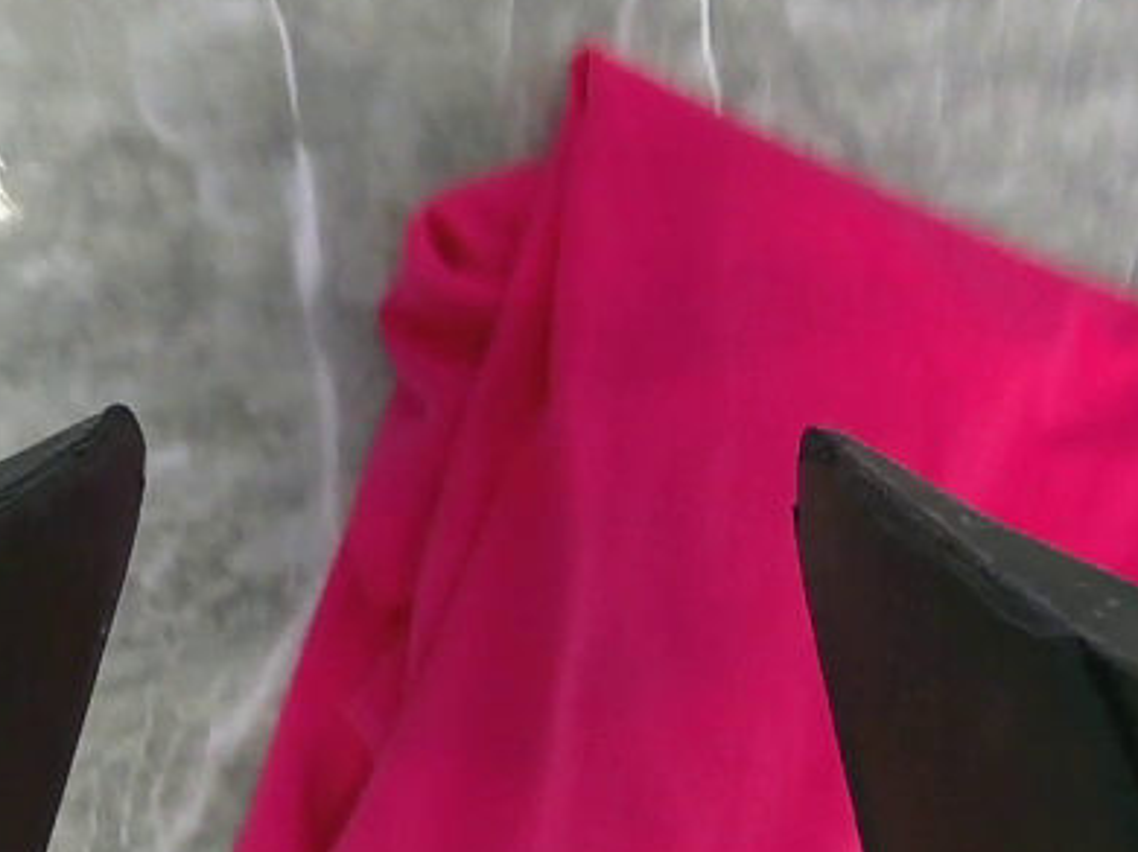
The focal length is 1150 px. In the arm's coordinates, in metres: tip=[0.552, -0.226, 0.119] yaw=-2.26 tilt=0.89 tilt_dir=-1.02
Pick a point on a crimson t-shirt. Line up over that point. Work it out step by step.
Crimson t-shirt: pixel (748, 599)
Going straight down, the gripper lands at: (309, 370)
Error right in the image ≈ 0.094 m
Error up in the image ≈ -0.051 m
Image right, in the arm's axes = (cos(yaw), sin(yaw)) = (cos(-2.26), sin(-2.26)) = (-0.636, -0.772)
Image up, in the arm's axes = (-sin(yaw), cos(yaw)) = (0.772, -0.636)
Move = error right · image right + error up · image up = 0.094 · (-0.636, -0.772) + (-0.051) · (0.772, -0.636) = (-0.099, -0.040) m
New position = tip + move = (0.552, -0.226) + (-0.099, -0.040) = (0.453, -0.266) m
Length of the move = √((-0.099)² + (-0.040)²) = 0.107 m
Already lined up (within 0.02 m)? 0.107 ≥ 0.02, so no
